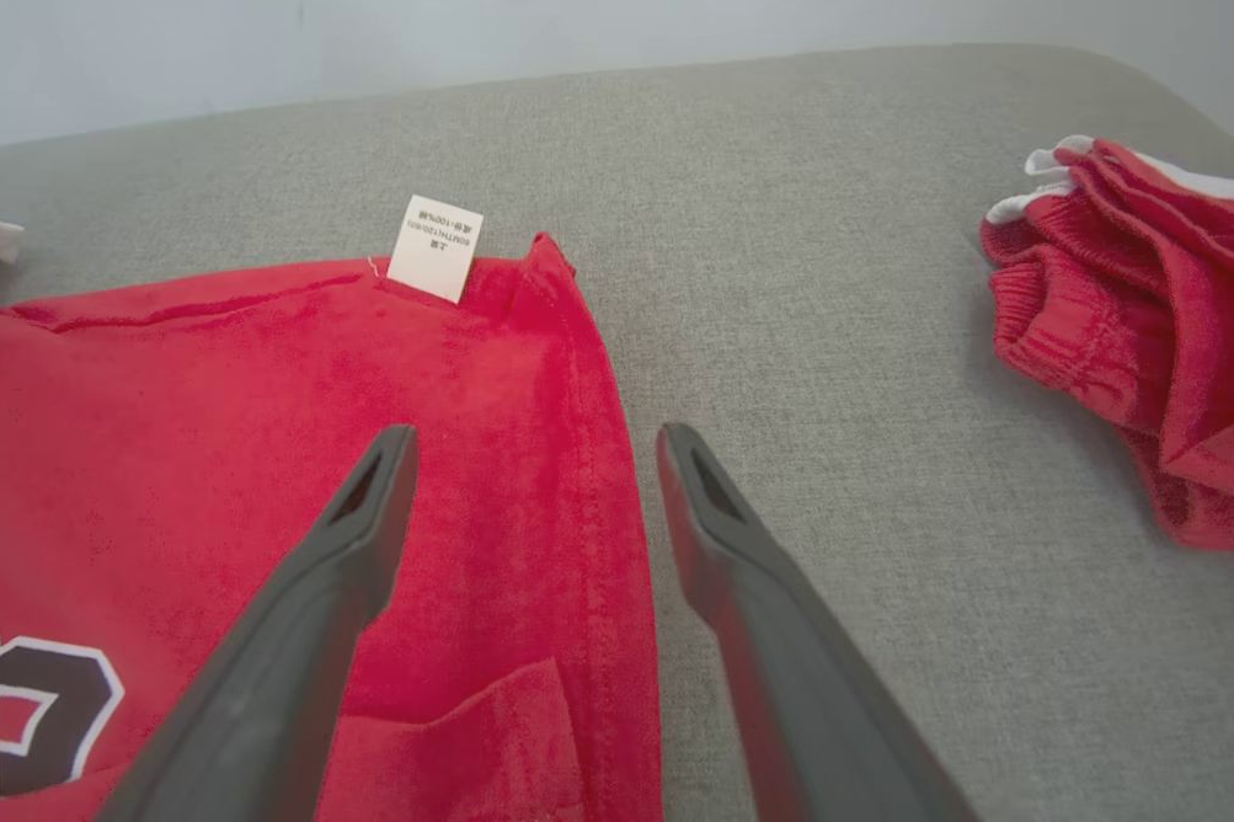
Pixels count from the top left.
How wide does the hand have to open to take the white label, in mm?
25
